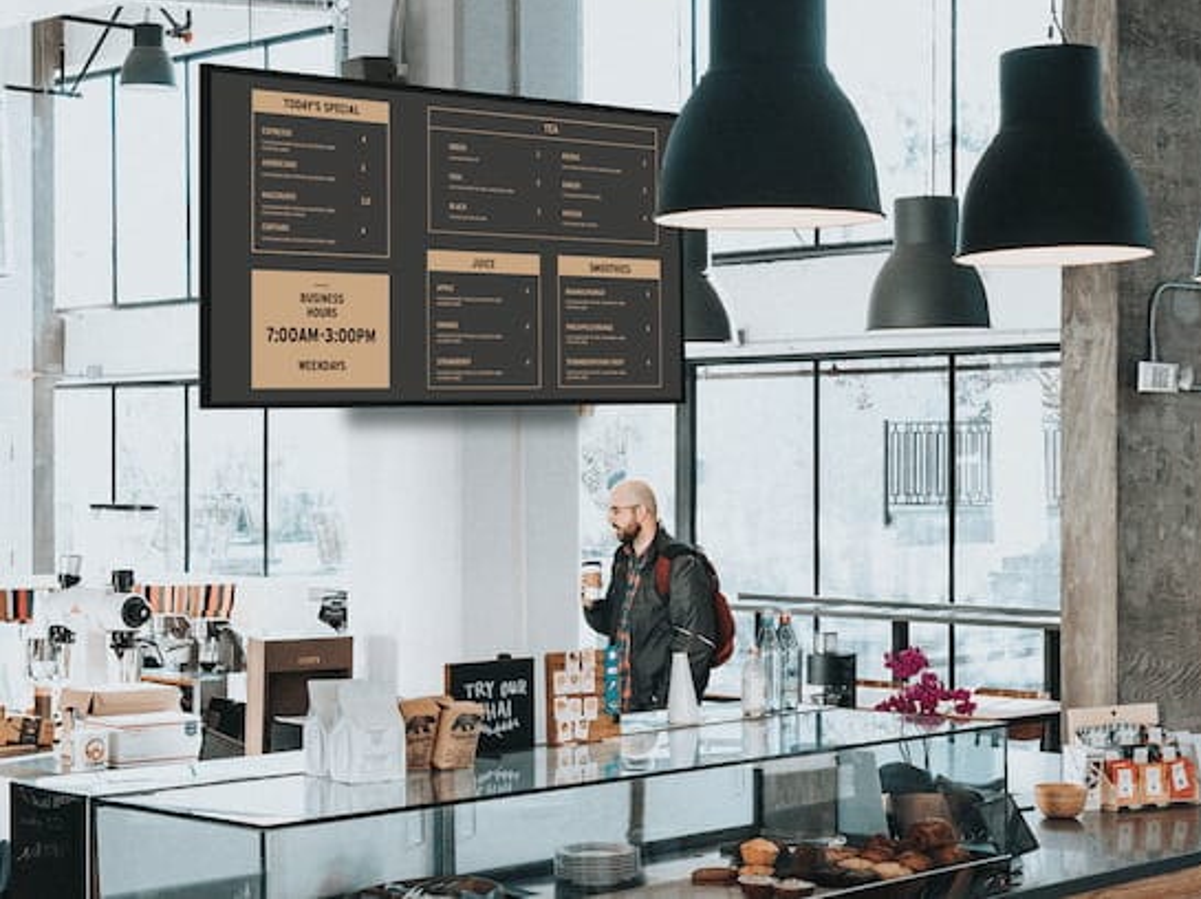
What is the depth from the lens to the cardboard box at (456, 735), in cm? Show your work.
Edge pixels: (463, 700), (451, 770)
Real size across the line of sight: about 13.1 cm
Size in pixels = sqrt((463 - 451)^2 + (770 - 700)^2) = 71 px
Focal length: about 2130 px
Distance = focal length * real size / size in pixels = 2130 * 13.1 / 71 = 393.0 cm
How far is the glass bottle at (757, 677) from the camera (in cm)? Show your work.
Edge pixels: (756, 646), (754, 718)
Real size across the line of sight: about 16.2 cm
Size in pixels = sqrt((756 - 754)^2 + (718 - 646)^2) = 72 px
Distance = focal length * real size / size in pixels = 2130 * 16.2 / 72 = 479.2 cm
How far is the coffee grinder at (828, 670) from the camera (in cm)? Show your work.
Edge pixels: (831, 631), (831, 706)
Real size across the line of sight: about 27.2 cm
Size in pixels = 706 - 631 = 75 px
Distance = focal length * real size / size in pixels = 2130 * 27.2 / 75 = 772.5 cm
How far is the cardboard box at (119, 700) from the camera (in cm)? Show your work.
Edge pixels: (58, 704), (181, 695)
Real size across the line of sight: about 41.1 cm
Size in pixels = sqrt((181 - 58)^2 + (704 - 695)^2) = 123 px
Distance = focal length * real size / size in pixels = 2130 * 41.1 / 123 = 711.7 cm
